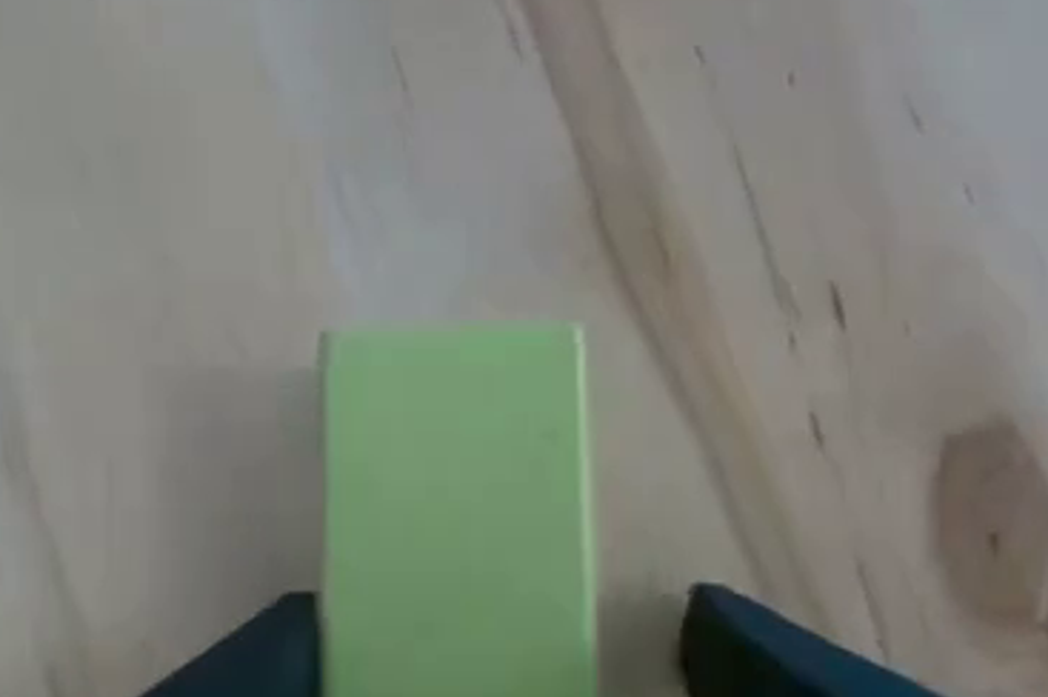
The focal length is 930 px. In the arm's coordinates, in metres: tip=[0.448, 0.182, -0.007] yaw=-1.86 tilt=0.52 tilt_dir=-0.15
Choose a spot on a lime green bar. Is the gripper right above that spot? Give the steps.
Lime green bar: pixel (458, 681)
Spot straight below the gripper: (521, 628)
Gap right in the picture ≈ -0.006 m
Gap up in the picture ≈ -0.005 m
Picture right, in the arm's axes = (cos(yaw), sin(yaw)) = (cos(-1.86), sin(-1.86)) = (-0.285, -0.958)
Picture up, in the arm's axes = (-sin(yaw), cos(yaw)) = (0.958, -0.285)
Move = gap right × picture right + gap up × picture up = -0.006 × (-0.285, -0.958) + (-0.005) × (0.958, -0.285) = (-0.003, 0.007) m
New position = tip + move = (0.448, 0.182) + (-0.003, 0.007) = (0.445, 0.189) m
Distance to move = √((-0.003)² + 0.007²) = 0.008 m
Lined up (within 0.02 m)? 0.008 < 0.02, so yes
